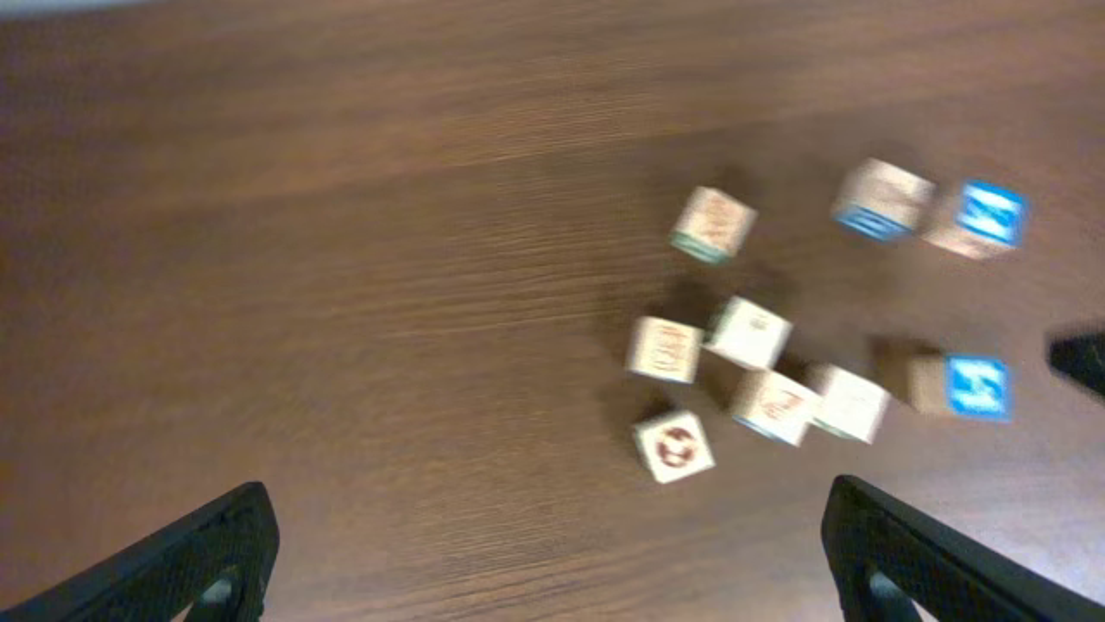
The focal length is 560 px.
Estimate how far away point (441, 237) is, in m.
0.346
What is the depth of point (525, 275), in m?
0.342
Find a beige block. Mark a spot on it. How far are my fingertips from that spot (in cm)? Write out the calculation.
Where the fingertips would meet: pixel (548, 511), depth: about 9.5 cm
Beige block: pixel (674, 446), depth: about 29.7 cm
Ahead = object depth - fingertip depth = 29.7 - 9.5 = 20.2 cm
Right of the fingertips: about 6.5 cm
Down from the fingertips: about 3.7 cm
Distance = sqrt(ahead^2 + right^2 + down^2) = sqrt(20.2^2 + 6.5^2 + 3.7^2) = 21.5 cm
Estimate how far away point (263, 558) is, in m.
0.091
